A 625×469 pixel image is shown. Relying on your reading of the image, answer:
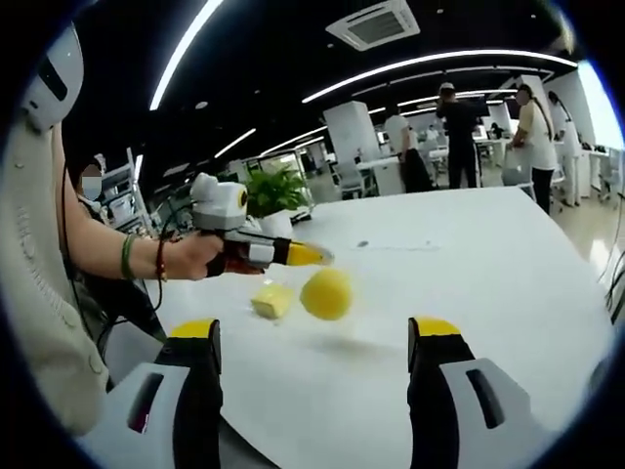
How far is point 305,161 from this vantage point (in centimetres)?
562.2

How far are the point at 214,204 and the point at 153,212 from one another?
6502 millimetres

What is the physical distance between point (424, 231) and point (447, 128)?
242.3 centimetres

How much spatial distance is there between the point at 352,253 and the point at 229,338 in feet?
1.402

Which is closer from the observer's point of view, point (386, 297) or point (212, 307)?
point (386, 297)

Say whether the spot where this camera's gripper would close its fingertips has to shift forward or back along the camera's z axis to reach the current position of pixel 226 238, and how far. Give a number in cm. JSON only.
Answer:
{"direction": "forward", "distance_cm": 12.1}

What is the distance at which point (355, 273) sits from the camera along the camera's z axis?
518mm

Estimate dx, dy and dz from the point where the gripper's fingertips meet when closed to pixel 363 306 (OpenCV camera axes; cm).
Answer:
(9.0, 9.8, 26.6)

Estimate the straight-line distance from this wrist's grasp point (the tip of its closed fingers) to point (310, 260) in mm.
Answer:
153

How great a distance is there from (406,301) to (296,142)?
584.7 cm

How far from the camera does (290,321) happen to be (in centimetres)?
41.2

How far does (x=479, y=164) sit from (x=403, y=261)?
309.7 cm

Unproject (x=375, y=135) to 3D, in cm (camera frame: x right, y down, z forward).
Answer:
(176.3, -276.0, 530.6)

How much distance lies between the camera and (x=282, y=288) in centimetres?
47.6

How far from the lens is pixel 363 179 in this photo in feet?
11.390

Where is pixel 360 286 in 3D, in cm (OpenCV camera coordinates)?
(10.8, 12.9, 45.7)

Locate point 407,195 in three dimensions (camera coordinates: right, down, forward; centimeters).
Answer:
(50.9, -19.2, 103.2)

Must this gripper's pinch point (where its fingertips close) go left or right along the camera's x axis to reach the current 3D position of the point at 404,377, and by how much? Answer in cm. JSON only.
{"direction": "right", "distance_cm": 11.5}

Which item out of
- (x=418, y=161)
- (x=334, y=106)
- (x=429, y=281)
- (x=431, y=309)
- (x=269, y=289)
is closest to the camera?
(x=431, y=309)

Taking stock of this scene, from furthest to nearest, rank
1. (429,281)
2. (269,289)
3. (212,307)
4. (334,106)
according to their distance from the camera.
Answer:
(334,106) → (212,307) → (269,289) → (429,281)

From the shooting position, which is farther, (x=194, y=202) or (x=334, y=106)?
(x=334, y=106)

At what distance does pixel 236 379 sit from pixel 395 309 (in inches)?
12.80

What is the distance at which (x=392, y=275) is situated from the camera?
18.06 inches

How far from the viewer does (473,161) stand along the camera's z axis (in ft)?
6.497

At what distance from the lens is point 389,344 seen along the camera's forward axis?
283 mm

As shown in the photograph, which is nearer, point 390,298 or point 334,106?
point 390,298

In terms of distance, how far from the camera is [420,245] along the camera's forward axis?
1.746 ft
